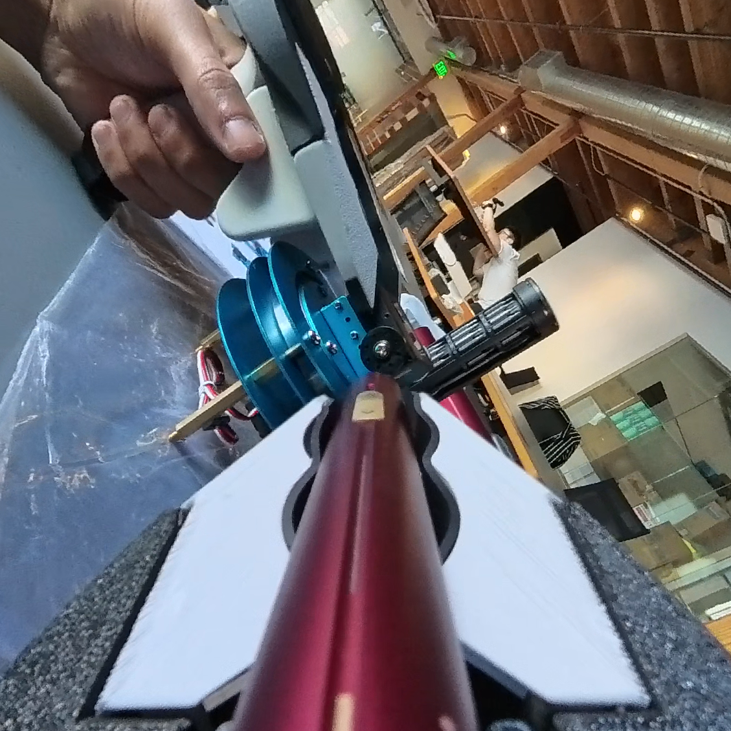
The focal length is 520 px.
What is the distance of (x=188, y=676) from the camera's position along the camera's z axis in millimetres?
60

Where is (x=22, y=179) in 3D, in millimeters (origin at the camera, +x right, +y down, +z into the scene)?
(-144, -74, 242)

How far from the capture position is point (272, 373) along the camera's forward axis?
20.3cm

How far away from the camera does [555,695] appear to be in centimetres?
5.7

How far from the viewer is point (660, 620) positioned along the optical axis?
66 millimetres

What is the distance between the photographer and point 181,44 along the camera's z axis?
0.233 m

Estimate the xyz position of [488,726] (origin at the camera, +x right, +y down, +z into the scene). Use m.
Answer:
(0.016, 0.047, 0.060)

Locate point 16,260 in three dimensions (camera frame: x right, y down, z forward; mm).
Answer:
(-129, -35, 207)

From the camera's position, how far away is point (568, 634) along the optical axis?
6.5 cm

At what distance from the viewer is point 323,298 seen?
249 mm

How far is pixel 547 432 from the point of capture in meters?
3.991

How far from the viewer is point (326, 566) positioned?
0.212ft
